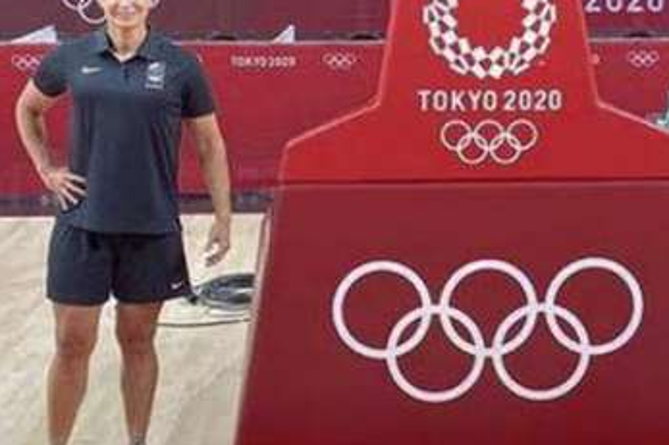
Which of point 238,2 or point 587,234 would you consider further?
point 238,2

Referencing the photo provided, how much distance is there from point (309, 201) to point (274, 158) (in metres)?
6.48

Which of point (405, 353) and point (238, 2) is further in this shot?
point (238, 2)

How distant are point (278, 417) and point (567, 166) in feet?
4.45

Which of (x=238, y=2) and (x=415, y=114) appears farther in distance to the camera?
(x=238, y=2)

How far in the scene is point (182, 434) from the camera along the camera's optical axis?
659 cm

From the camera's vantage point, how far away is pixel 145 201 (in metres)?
5.33

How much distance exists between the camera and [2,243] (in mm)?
10622

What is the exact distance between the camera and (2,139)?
11.9 meters

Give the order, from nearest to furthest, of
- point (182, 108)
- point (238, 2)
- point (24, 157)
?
point (182, 108)
point (24, 157)
point (238, 2)

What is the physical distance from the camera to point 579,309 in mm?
5806

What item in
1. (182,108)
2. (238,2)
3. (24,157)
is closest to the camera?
(182,108)

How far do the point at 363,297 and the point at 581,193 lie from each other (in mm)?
848

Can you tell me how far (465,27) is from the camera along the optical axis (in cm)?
573

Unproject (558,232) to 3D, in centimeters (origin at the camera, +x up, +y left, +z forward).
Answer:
(-3, -79, 578)

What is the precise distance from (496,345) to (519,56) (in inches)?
40.4

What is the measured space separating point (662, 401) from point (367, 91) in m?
6.42

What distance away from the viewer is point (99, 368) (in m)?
7.55

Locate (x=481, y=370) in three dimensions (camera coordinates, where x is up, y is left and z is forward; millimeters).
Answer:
(-528, -520, 5824)

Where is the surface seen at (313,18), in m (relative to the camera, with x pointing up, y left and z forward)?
(1.85, 0.19, 14.73)

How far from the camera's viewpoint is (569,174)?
18.9ft

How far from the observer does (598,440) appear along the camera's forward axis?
5892 millimetres

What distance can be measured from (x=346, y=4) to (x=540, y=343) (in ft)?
30.4
